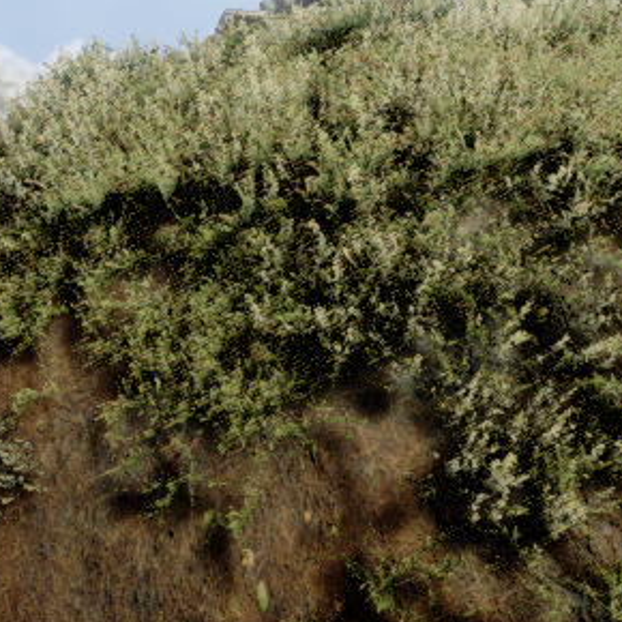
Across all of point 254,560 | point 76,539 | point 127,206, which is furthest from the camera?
point 127,206

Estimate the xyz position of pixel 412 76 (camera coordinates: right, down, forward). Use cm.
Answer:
(36, -89, 282)

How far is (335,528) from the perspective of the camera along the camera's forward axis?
6.97 ft

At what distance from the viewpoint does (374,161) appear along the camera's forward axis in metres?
2.56

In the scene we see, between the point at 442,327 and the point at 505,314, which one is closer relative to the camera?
the point at 442,327

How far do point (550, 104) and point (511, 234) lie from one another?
2.08 feet

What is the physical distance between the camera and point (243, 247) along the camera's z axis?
8.59 feet

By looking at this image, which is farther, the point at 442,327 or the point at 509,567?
the point at 442,327

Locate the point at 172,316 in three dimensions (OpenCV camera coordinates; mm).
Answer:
(-522, 21, 2503)

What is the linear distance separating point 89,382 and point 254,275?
0.77 meters

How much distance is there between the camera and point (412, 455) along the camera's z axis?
7.31 ft

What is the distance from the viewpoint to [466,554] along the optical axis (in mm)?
2082

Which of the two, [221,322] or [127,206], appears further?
[127,206]

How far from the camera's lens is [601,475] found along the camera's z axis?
2.19 metres

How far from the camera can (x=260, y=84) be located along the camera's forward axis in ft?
9.64

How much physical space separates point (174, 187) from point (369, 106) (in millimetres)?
773

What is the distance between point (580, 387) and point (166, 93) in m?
1.91

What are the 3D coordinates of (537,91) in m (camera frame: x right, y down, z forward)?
(0.77, -0.78, 2.73)

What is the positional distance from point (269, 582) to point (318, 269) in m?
1.03

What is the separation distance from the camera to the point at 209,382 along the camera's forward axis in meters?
2.46

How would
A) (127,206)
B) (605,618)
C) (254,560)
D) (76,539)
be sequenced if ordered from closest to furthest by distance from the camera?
(605,618) → (254,560) → (76,539) → (127,206)

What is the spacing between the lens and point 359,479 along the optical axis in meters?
2.22

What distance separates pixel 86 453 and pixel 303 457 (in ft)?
2.68
